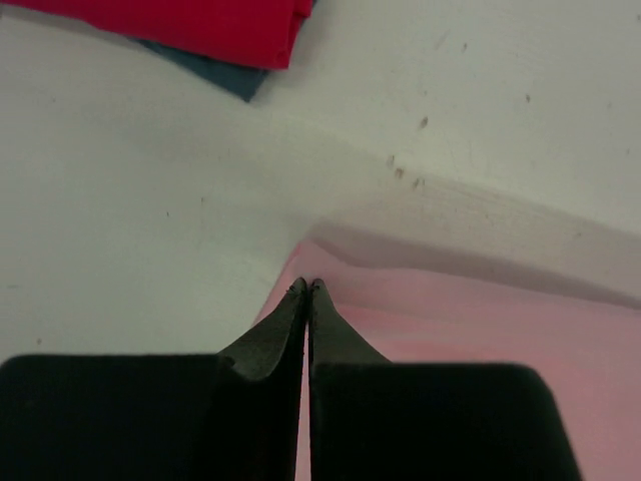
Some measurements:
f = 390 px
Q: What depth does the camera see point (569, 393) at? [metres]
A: 0.289 m
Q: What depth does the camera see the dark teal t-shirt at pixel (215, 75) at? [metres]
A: 0.253 m
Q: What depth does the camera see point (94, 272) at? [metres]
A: 0.301 m
